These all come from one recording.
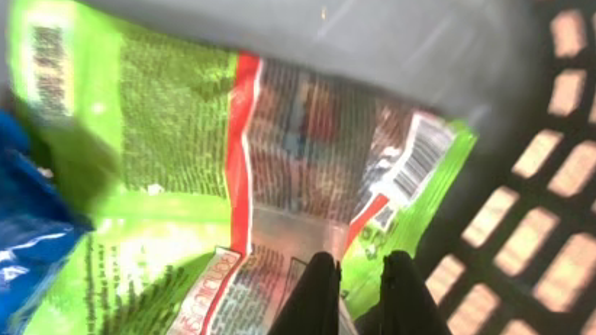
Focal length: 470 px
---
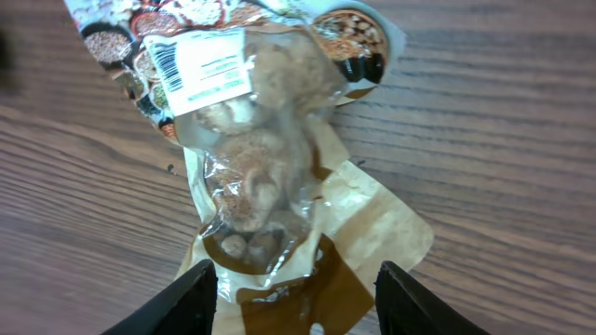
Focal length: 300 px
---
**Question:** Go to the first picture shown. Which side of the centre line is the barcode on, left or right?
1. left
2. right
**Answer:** 2

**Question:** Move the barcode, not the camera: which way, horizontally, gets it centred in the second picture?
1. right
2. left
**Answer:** 1

